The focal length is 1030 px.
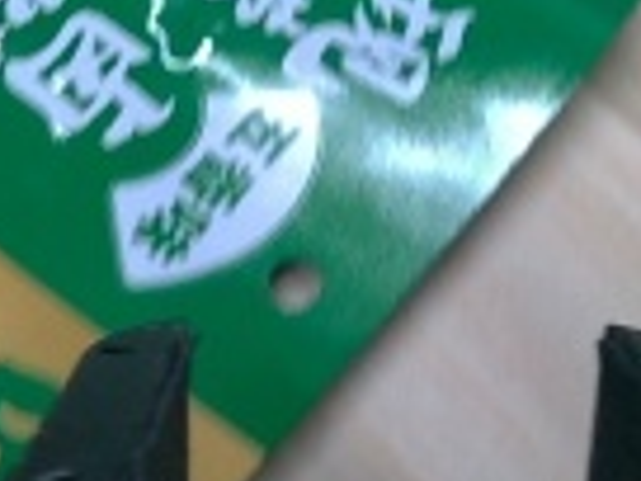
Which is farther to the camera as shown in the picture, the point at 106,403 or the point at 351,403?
the point at 351,403

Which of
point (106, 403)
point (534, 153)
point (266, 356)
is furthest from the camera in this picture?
point (534, 153)

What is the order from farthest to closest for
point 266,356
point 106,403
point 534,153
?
point 534,153 → point 266,356 → point 106,403

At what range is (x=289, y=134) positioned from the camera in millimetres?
156

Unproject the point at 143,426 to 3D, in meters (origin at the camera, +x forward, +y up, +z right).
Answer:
(0.077, -0.014, -0.014)

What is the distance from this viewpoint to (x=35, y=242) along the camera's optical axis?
0.482ft

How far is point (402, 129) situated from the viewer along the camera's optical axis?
15.7 centimetres

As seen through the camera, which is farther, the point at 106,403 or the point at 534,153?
the point at 534,153

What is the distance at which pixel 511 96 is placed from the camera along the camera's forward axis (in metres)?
0.160

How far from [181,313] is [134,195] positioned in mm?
20

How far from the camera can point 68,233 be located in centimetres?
14.8

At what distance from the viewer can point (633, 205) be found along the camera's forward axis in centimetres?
15.7

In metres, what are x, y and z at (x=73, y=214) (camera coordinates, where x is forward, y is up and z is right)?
(0.149, 0.004, -0.036)

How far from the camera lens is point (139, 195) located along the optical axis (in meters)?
0.151

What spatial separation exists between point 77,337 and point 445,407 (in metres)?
0.052

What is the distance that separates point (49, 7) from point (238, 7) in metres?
0.030

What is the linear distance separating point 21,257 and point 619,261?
3.42 inches

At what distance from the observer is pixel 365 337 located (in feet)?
0.466

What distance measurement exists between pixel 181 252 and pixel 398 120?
3.9cm

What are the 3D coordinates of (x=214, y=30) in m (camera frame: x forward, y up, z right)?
(0.165, 0.033, -0.017)

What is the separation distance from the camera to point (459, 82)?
161 mm

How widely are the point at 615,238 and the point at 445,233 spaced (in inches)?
1.04

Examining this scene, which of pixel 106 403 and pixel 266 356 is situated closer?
pixel 106 403
